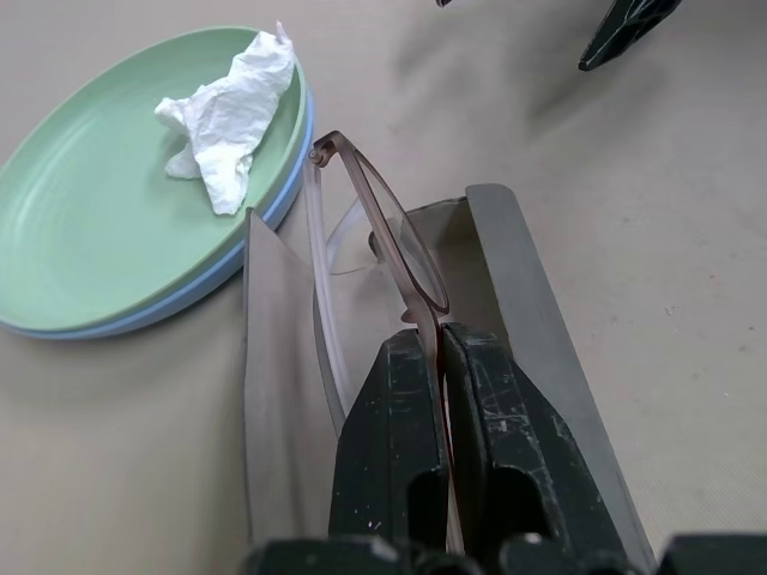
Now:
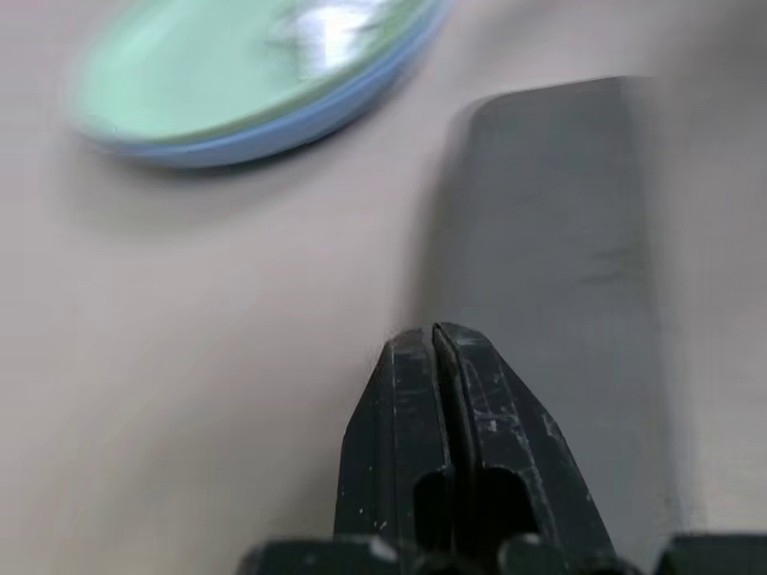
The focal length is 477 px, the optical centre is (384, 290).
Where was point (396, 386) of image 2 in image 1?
on the gripper
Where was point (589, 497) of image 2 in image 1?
on the gripper
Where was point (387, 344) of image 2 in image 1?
on the gripper
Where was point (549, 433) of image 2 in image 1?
on the gripper
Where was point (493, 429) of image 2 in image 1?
on the gripper
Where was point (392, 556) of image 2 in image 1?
on the gripper
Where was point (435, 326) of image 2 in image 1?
on the gripper
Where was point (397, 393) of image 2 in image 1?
on the gripper
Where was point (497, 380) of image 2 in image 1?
on the gripper
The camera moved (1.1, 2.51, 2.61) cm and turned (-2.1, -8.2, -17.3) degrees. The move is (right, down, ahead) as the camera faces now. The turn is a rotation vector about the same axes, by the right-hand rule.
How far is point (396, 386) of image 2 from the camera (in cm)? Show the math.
Match in image 1: it moves with the camera, so can't triangulate
Depth by eye ≈ 7.3 cm
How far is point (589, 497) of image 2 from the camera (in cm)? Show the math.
Match in image 1: it moves with the camera, so can't triangulate
Depth by eye ≈ 5.9 cm
